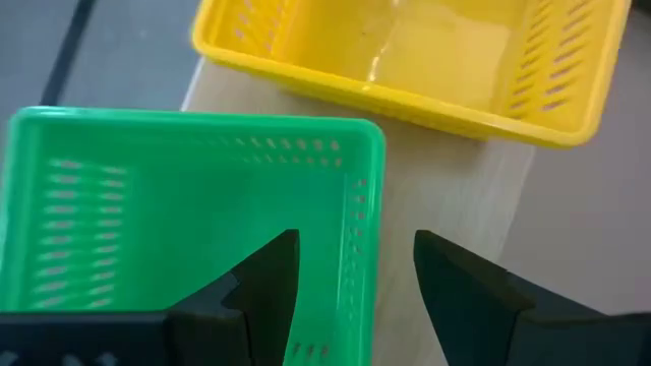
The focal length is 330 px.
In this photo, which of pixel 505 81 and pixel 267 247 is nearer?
pixel 267 247

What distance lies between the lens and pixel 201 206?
0.195 metres

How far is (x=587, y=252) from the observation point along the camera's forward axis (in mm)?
315

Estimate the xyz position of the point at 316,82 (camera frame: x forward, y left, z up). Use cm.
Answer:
(13.0, 0.5, 4.1)

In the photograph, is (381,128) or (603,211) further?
(603,211)

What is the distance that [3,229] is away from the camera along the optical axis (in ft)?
0.437

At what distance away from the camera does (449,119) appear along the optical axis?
131mm

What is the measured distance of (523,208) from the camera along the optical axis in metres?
0.324

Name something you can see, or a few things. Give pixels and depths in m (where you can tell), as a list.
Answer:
- bright green plastic mesh basket [194,218]
- pale wooden shelf [458,193]: 0.189 m
- yellow mesh basket [427,55]

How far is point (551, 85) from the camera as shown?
5.75 inches

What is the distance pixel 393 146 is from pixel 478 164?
4.9cm

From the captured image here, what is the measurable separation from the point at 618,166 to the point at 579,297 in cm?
13.2

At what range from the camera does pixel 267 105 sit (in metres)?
0.203

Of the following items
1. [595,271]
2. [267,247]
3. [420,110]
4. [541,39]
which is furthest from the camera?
[595,271]

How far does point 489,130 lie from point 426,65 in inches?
3.25

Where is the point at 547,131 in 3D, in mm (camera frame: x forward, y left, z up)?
(118, -79, 20)

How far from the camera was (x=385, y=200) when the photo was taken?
7.61 inches

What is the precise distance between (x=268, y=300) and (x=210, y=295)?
1.2 cm
